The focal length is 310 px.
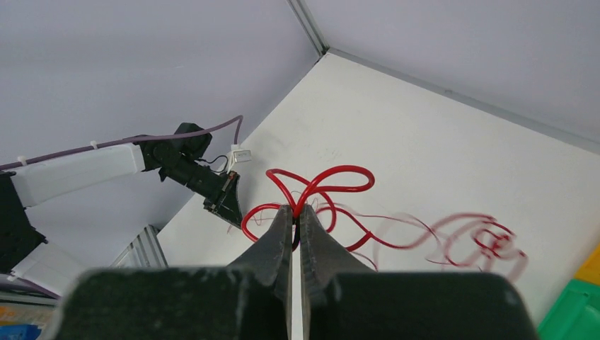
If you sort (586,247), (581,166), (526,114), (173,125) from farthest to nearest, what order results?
(173,125)
(526,114)
(581,166)
(586,247)

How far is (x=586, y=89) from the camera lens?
407 millimetres

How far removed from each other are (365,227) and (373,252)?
0.162ft

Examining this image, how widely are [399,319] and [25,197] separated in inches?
21.54

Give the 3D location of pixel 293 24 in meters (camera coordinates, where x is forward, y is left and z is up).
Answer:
(0.821, 0.020, 0.400)

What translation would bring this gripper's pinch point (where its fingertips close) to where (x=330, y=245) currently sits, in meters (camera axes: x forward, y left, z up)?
(-0.058, -0.010, -0.004)

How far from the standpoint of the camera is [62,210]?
72.0 cm

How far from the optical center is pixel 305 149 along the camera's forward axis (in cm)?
72.3

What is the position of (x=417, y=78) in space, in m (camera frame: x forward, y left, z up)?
(0.665, -0.256, 0.206)

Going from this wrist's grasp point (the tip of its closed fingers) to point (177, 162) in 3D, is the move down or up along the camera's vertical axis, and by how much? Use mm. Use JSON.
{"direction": "up", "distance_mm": 38}

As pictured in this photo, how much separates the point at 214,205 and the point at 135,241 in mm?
390

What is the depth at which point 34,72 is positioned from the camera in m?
0.571

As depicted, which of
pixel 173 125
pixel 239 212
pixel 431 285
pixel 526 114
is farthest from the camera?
pixel 173 125

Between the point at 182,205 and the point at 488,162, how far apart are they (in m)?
0.786

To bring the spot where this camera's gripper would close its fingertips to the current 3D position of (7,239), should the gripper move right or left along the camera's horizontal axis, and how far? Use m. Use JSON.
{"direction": "left", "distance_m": 0.388}

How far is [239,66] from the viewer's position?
794 mm

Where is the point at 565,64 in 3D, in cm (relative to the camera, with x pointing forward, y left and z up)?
(40.0, -35.0, 14.3)

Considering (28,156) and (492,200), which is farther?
(28,156)

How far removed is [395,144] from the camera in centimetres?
61.0

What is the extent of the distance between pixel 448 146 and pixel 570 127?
174 mm

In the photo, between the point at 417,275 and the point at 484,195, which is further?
the point at 484,195

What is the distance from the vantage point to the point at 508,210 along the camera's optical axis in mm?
463

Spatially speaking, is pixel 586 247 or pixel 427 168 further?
pixel 427 168

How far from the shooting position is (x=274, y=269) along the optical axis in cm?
7.2

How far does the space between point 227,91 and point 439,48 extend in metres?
0.517

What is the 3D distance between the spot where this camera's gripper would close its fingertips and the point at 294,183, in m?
0.539

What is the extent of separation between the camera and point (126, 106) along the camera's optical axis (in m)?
0.688
